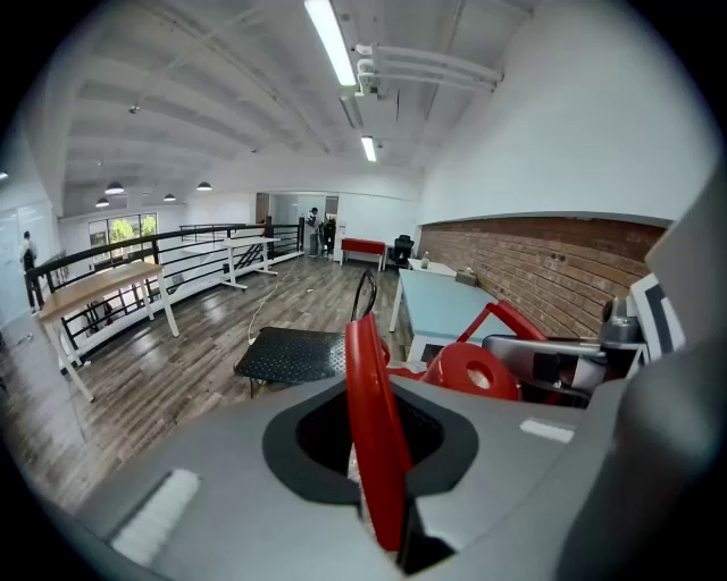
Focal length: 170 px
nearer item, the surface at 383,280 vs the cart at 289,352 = the cart at 289,352
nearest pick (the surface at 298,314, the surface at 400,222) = the surface at 298,314
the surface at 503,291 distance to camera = 112 centimetres
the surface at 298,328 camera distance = 179 centimetres
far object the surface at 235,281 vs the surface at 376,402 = the surface at 235,281
